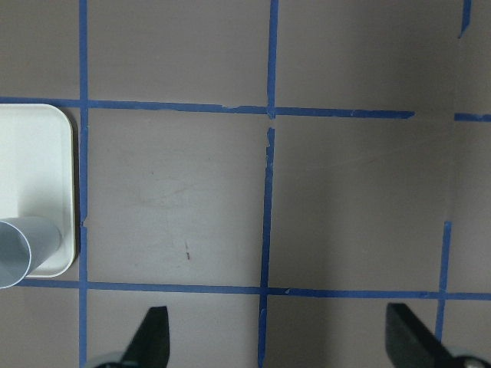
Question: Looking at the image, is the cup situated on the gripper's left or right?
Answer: Left

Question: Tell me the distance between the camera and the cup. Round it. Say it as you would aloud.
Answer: Sixteen inches

